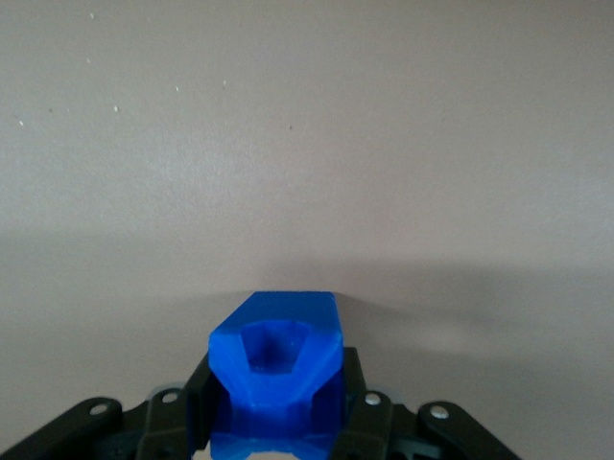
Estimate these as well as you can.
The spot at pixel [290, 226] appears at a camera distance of 21 centimetres.
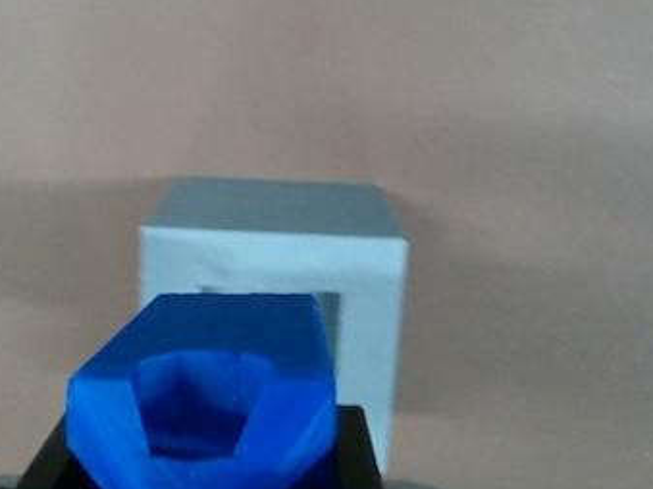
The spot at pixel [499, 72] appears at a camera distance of 32 centimetres.
